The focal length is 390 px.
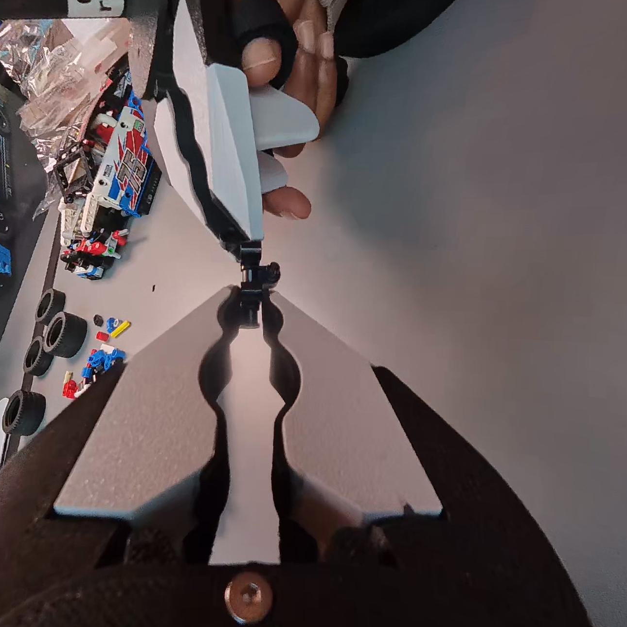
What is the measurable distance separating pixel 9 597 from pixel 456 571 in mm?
63

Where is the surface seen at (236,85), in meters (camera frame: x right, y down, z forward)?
(-0.031, -0.085, 0.147)

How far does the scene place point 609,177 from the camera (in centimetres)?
16.4

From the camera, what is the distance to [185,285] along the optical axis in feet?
0.941

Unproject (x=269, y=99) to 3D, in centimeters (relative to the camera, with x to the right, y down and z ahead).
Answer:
(-2.2, -9.3, 17.3)

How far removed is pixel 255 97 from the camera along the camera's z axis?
0.168m

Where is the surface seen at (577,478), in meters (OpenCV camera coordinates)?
(0.079, 0.051, 0.135)

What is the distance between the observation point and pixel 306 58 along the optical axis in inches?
7.93

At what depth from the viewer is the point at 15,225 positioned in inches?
20.51

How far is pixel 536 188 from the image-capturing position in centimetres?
17.6

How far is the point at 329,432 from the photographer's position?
0.259ft

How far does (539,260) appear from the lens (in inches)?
6.49

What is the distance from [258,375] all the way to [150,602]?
17.2cm

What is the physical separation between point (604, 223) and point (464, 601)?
14.8 centimetres

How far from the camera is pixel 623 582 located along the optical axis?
0.121 m
